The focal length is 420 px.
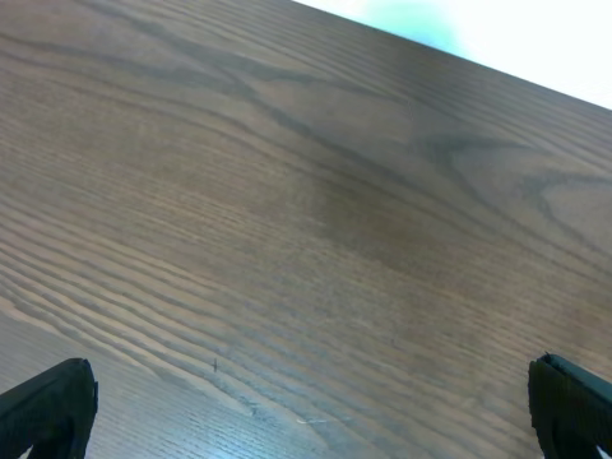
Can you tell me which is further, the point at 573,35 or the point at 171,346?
the point at 573,35

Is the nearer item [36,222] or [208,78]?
[36,222]

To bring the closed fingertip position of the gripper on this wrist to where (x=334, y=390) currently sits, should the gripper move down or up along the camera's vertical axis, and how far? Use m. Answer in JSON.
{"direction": "down", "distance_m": 0.088}

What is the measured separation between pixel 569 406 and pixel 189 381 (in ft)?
0.96

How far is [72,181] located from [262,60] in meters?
0.20

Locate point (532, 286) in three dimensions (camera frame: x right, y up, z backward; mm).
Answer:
(184, -46, -325)

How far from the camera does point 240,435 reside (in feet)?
1.00

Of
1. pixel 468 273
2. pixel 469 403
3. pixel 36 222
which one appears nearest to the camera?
pixel 469 403

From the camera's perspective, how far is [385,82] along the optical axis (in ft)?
1.24

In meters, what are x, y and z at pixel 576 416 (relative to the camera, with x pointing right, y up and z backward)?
(0.047, -0.033, -0.069)

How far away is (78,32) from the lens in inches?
15.78

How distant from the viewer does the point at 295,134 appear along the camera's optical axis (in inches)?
14.42

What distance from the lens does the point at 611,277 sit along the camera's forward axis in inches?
12.77

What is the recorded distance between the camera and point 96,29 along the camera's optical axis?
401 mm

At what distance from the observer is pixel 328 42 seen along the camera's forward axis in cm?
39.0

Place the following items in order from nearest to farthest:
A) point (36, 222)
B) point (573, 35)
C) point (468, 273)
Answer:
point (468, 273) < point (36, 222) < point (573, 35)

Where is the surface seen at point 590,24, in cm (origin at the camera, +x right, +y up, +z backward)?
(27.7, 19.9, -38.3)

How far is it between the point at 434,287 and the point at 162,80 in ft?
0.99

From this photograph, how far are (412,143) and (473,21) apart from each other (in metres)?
0.14

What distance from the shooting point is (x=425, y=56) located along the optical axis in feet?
1.26

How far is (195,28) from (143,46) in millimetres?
51

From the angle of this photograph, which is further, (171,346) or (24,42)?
(24,42)

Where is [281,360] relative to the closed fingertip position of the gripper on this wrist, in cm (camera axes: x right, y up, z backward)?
(-2.3, -6.6, -22.3)

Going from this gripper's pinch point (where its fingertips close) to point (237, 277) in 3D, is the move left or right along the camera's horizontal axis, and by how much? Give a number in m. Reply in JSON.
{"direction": "left", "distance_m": 0.058}

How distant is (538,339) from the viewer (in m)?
0.31

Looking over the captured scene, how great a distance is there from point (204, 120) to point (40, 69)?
6.44 inches

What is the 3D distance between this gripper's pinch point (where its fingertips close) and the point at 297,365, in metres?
0.23
